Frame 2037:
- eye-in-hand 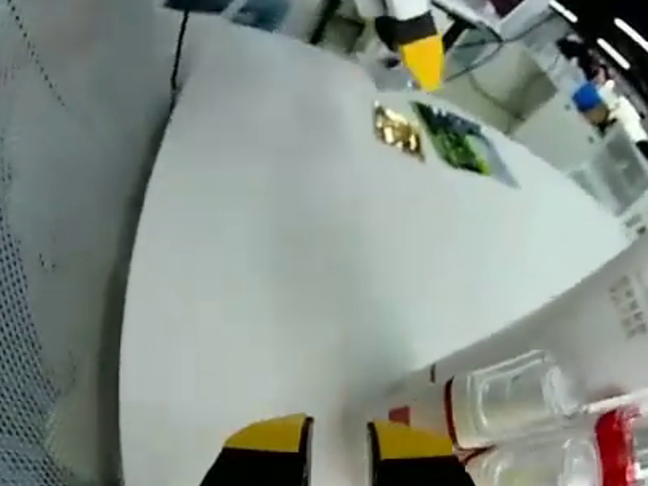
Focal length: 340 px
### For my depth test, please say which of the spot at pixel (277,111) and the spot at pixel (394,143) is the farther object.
spot at pixel (394,143)

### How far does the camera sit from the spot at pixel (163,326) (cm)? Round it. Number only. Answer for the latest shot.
16

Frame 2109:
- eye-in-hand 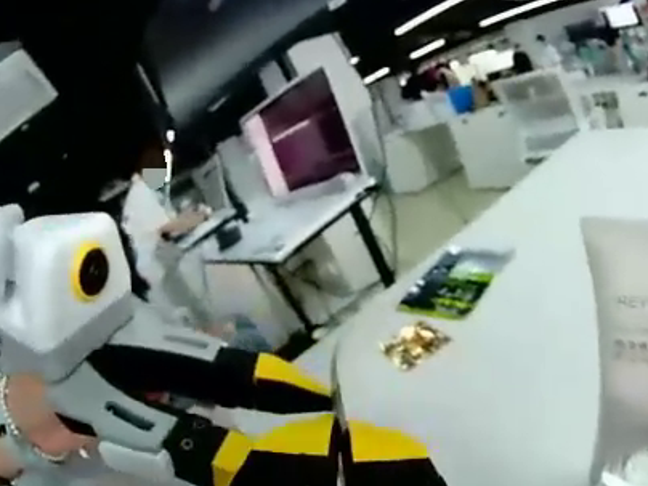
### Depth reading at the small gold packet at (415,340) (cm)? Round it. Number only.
37

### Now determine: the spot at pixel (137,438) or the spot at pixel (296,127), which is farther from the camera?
spot at pixel (296,127)

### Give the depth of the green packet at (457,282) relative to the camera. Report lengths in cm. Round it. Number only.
43

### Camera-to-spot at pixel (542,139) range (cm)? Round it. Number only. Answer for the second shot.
161

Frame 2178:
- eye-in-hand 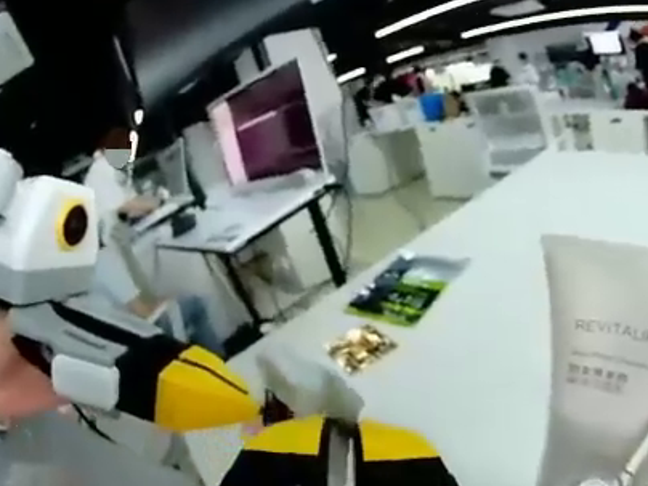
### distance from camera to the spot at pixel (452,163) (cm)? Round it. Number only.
271

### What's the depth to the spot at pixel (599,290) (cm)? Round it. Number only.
7

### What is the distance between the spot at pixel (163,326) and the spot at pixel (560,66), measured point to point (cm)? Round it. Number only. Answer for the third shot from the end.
345

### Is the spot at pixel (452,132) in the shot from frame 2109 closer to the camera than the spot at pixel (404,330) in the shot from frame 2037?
nope

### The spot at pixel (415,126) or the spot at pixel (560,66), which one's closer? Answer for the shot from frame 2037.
spot at pixel (415,126)

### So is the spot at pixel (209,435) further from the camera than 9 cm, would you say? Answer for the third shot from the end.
yep

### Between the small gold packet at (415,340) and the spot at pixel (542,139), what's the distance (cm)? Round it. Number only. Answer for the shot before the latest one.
184

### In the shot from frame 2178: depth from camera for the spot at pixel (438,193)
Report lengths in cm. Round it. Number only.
299

